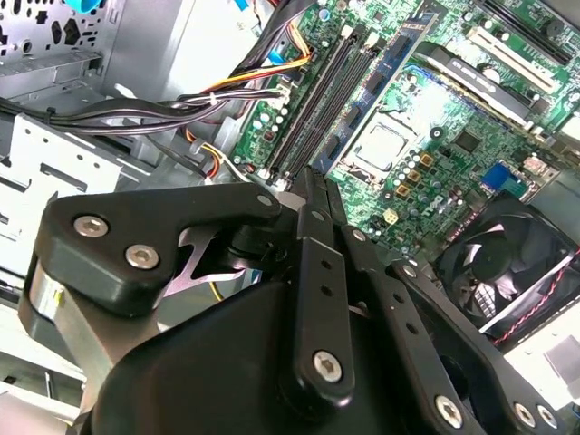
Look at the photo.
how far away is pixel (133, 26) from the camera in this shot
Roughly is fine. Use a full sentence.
The distance between the camera and pixel (133, 26) comes out to 317 millimeters.
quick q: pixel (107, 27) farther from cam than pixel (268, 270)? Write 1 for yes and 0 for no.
1
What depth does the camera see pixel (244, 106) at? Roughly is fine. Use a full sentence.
Pixel (244, 106) appears at a camera distance of 338 millimeters.
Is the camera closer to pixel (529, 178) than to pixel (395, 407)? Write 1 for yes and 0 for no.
0
